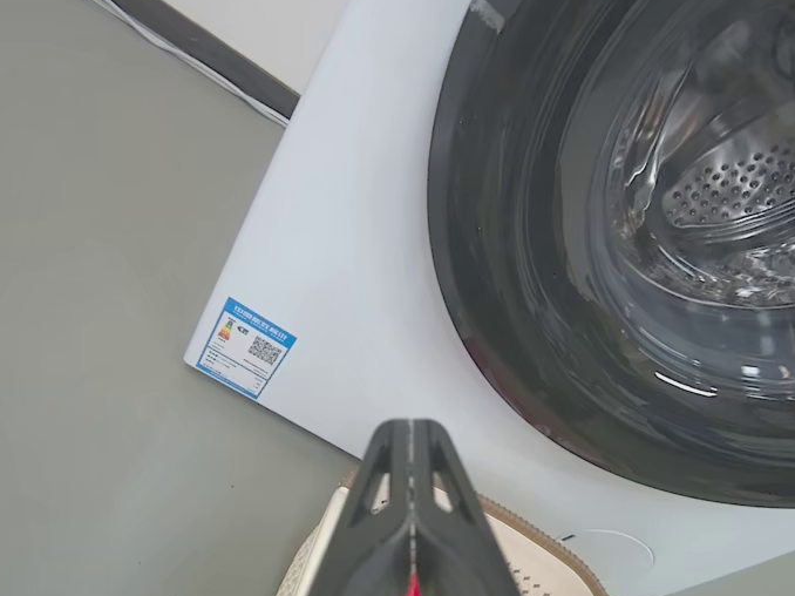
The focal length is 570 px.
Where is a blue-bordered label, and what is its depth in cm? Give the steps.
Location: (247, 346)
Endpoints: (211, 331), (275, 369)
Size in the image = sqrt((275 - 211)**2 + (369 - 331)**2) = 74 px
Actual size ~ 6.8 cm
Depth = focal length * actual size / size in the image = 570 * 6.8 / 74 = 52.4 cm
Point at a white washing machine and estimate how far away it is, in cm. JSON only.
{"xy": [711, 223], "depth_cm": 39.9}
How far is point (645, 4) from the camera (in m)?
0.289
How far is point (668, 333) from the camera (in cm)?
43.1
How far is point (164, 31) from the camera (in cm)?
88.9
